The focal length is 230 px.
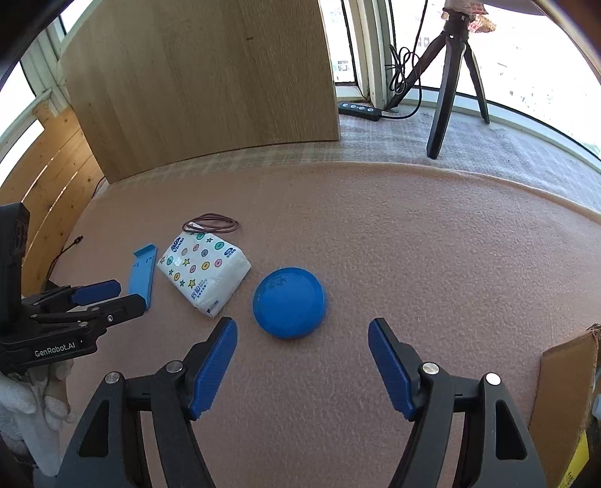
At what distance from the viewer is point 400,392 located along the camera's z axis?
0.221ft

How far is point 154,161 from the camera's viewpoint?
33.5 centimetres

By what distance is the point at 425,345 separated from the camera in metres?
0.128

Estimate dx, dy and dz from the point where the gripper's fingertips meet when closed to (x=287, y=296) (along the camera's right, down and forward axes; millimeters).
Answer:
(-11, -13, 24)

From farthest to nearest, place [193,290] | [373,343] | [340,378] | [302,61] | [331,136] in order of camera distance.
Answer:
[331,136] > [302,61] > [193,290] > [340,378] > [373,343]

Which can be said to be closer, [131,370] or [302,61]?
[131,370]

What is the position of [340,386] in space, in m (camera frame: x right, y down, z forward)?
(0.024, 0.078, 0.129)

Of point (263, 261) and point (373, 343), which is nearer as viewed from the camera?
point (373, 343)

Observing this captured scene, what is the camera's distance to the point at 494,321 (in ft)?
0.393

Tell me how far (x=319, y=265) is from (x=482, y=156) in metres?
0.252

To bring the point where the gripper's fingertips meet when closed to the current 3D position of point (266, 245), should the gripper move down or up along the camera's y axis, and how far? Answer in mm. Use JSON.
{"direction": "up", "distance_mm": 49}

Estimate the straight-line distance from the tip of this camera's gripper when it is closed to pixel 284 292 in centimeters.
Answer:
3.2

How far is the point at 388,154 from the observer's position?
0.738 feet

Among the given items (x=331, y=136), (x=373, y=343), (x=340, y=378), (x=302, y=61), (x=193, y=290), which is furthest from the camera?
(x=331, y=136)

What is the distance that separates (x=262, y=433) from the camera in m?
0.120

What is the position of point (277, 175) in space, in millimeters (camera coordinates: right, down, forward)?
(-27, -92, 238)

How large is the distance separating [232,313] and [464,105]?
0.447 m

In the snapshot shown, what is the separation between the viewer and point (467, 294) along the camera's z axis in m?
0.135

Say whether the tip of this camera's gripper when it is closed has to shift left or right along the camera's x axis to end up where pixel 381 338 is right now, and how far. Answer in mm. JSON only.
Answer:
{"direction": "right", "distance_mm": 34}

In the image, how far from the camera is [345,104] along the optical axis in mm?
286

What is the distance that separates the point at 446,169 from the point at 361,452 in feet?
0.839

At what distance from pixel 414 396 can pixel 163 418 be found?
79 mm

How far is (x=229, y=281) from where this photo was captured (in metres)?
0.166

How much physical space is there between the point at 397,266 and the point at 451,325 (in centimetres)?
5.9

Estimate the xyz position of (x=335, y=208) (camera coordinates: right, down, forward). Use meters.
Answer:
(0.030, -0.046, 0.199)

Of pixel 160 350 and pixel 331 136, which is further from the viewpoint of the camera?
pixel 331 136

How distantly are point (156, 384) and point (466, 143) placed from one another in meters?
0.368
